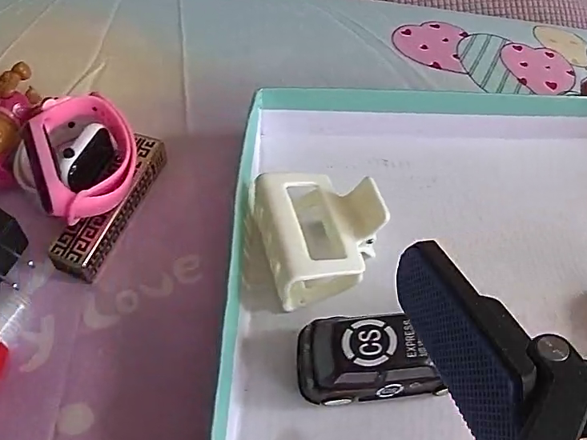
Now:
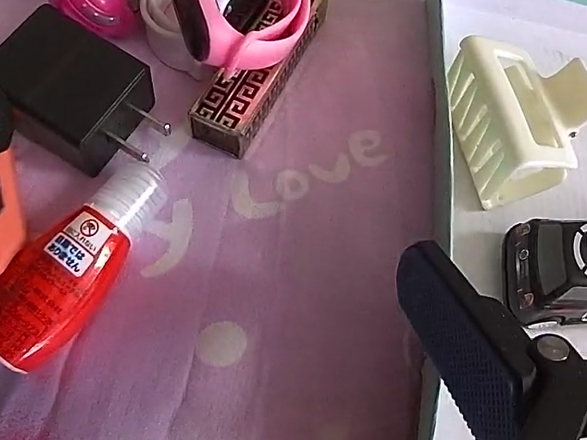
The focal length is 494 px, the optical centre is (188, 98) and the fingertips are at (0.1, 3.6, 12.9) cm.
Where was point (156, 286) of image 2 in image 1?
[29, 378]
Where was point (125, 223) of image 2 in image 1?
[1, 334]
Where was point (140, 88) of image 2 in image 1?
[9, 235]
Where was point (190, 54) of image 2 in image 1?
[43, 207]
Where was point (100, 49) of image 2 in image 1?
out of view
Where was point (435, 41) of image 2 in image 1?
[240, 177]
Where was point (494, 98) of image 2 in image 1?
[276, 227]
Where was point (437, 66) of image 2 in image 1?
[238, 199]
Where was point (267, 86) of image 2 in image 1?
[106, 227]
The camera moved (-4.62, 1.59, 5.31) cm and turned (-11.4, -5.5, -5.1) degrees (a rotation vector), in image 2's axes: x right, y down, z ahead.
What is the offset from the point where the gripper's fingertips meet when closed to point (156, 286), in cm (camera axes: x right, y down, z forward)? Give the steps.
Match in image 1: (29, 378)
Lens distortion: too large to triangulate
Estimated depth: about 14.0 cm
Right of the camera: about -0.9 cm
Down from the camera: about 5.7 cm
Offset = (right, down, depth) - fingertips = (-0.9, 5.7, 14.0) - (0.1, 3.6, 12.9) = (-1.0, 2.1, 1.1) cm
Would the fingertips close on that exact spot? no
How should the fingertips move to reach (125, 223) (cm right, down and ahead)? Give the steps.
Match in image 1: (1, 334)
Lens distortion: too large to triangulate
Estimated depth: about 14.1 cm
Right of the camera: about -1.9 cm
Down from the camera: about 3.7 cm
Offset = (right, down, depth) - fingertips = (-1.9, 3.7, 14.1) - (0.1, 3.6, 12.9) = (-2.0, 0.1, 1.2) cm
Would the fingertips close on that exact spot? maybe
